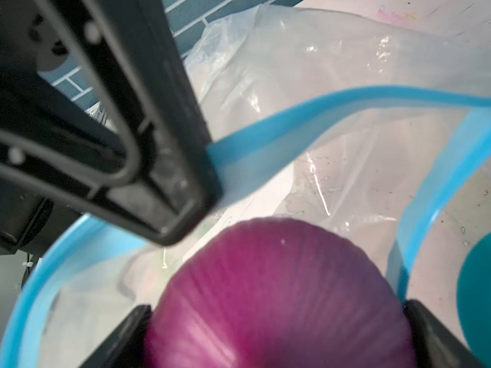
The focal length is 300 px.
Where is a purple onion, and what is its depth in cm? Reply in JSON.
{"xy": [278, 306], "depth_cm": 6.8}
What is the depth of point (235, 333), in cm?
6.6
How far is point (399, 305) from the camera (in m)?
0.078
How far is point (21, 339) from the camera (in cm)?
8.2
